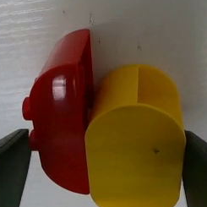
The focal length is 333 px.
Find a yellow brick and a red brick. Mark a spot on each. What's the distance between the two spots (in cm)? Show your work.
Yellow brick: pixel (136, 140), depth ~ 12.2 cm
Red brick: pixel (60, 113), depth ~ 12.1 cm
Gap across the image ~ 2.9 cm
Depth gap = 12.2 - 12.1 = 0.1 cm
Total distance = sqrt(gap across the image**2 + depth gap**2) = sqrt(2.9**2 + 0.1**2) = 2.9 cm
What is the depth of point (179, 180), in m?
0.130
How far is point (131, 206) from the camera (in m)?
0.138
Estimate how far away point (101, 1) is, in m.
0.129
